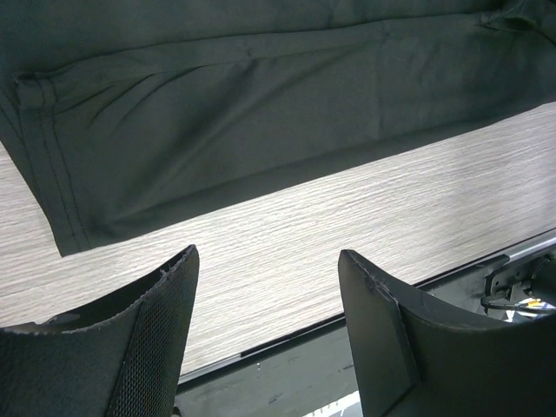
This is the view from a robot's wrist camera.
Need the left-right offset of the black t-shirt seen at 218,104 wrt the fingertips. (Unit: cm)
4.0 left
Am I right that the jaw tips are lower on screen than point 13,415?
no
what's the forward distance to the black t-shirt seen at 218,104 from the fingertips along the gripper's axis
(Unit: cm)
14.0
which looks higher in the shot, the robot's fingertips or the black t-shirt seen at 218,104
the black t-shirt seen at 218,104
